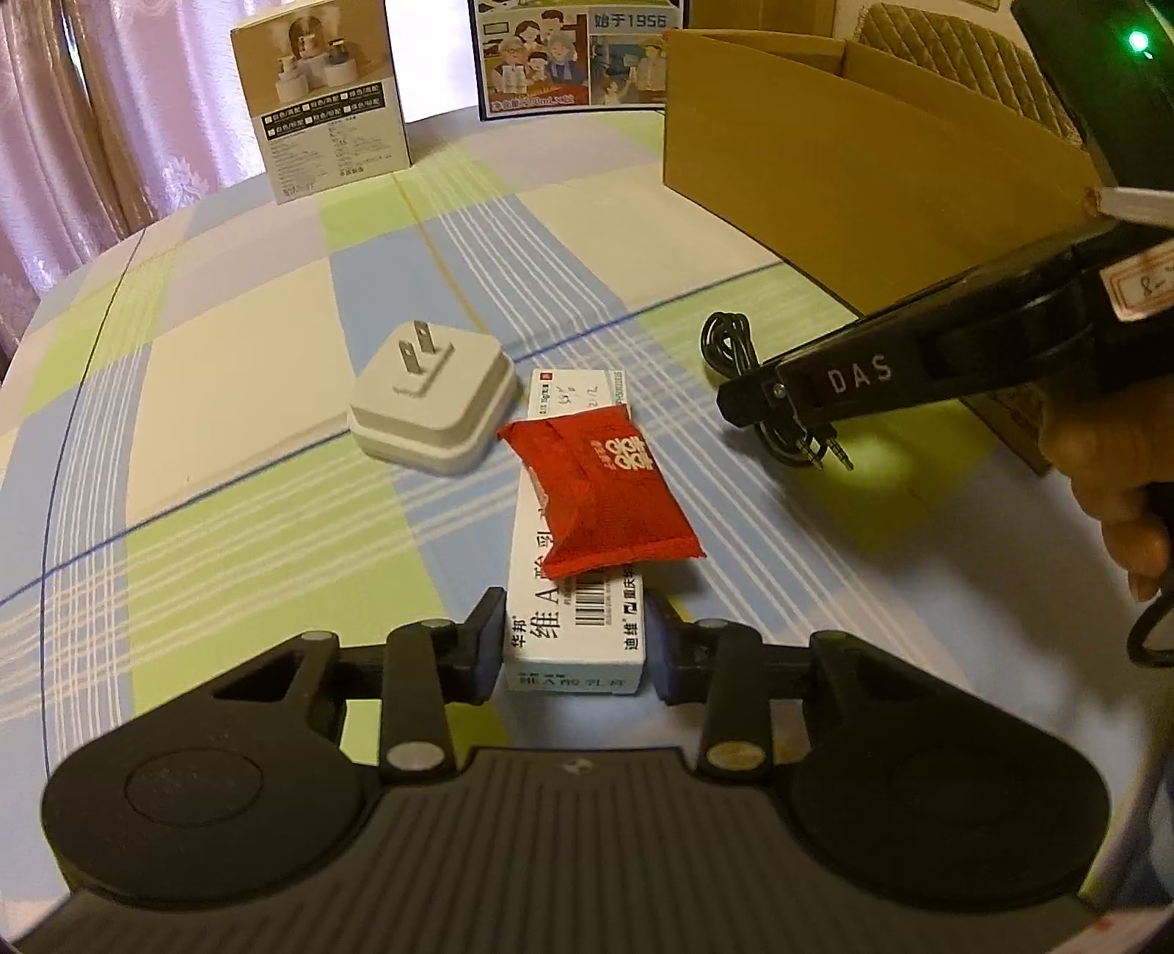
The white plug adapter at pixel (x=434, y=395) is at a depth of twenty-one centimetres.
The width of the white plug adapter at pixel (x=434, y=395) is seven centimetres.
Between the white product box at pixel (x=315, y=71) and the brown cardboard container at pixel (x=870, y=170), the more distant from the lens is the white product box.
